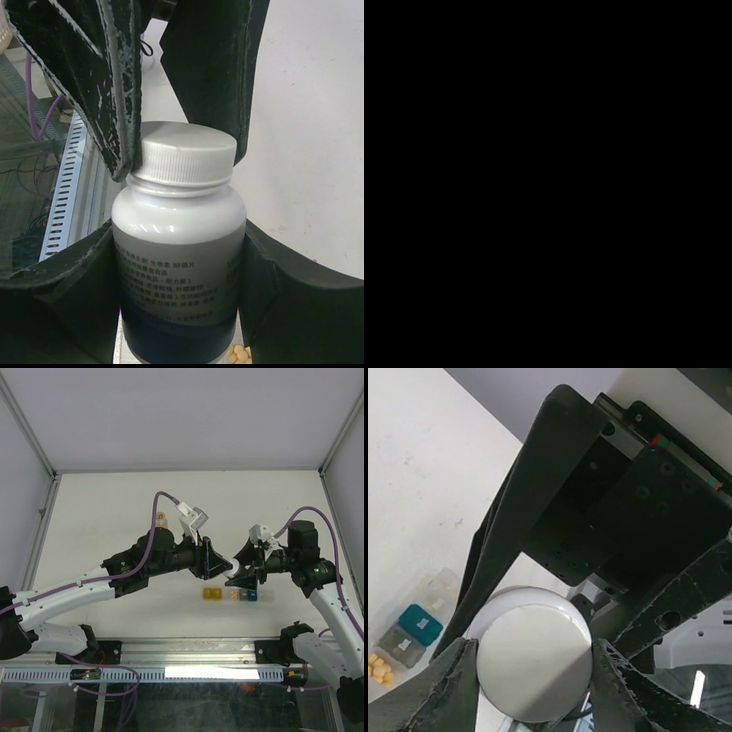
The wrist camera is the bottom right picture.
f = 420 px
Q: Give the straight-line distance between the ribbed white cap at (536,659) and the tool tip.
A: 12 mm
